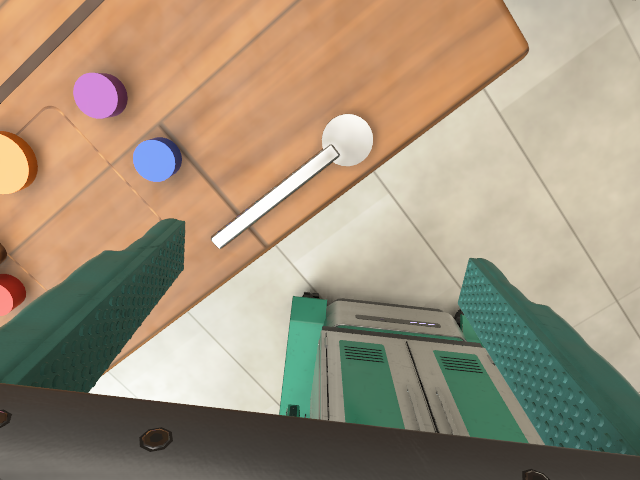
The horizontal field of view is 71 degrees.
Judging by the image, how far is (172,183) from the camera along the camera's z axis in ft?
1.21

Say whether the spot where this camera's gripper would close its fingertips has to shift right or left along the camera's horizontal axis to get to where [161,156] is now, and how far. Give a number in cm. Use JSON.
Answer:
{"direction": "left", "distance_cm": 12.3}

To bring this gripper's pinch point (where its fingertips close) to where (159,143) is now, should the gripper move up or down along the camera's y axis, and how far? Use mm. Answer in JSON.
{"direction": "up", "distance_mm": 83}

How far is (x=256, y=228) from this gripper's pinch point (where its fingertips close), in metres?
0.18

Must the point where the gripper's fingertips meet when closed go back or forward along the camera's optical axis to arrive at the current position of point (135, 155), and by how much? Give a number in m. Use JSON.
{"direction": "forward", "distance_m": 0.135}

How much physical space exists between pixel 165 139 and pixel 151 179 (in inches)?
1.30

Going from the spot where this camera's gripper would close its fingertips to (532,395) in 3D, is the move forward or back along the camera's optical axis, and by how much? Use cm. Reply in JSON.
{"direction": "back", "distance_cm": 6.9}

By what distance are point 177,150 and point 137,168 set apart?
0.03 meters

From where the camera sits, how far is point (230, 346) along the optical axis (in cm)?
134.0

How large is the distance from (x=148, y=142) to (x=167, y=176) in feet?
0.09

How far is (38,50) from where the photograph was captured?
0.33 m

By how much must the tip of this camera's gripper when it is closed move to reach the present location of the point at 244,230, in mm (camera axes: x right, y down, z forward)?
(-65, -19, 168)

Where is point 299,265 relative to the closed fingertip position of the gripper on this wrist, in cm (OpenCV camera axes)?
(-5.9, 6.0, 104.7)

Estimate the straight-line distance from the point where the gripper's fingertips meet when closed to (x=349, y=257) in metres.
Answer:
1.04

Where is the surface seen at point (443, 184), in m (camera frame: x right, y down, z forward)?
(0.323, -0.145, 1.180)

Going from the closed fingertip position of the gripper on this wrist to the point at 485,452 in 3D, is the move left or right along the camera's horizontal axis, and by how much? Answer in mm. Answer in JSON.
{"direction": "right", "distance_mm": 25}

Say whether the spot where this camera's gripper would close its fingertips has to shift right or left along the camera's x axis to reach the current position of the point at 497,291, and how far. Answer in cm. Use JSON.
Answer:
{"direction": "right", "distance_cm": 6.5}

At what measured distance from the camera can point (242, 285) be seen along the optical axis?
50.21 inches

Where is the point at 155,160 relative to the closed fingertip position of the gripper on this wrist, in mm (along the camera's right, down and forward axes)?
(-128, -71, 136)

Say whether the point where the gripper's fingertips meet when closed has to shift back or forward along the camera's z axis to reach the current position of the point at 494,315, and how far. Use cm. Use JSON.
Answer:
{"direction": "back", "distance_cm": 3.7}
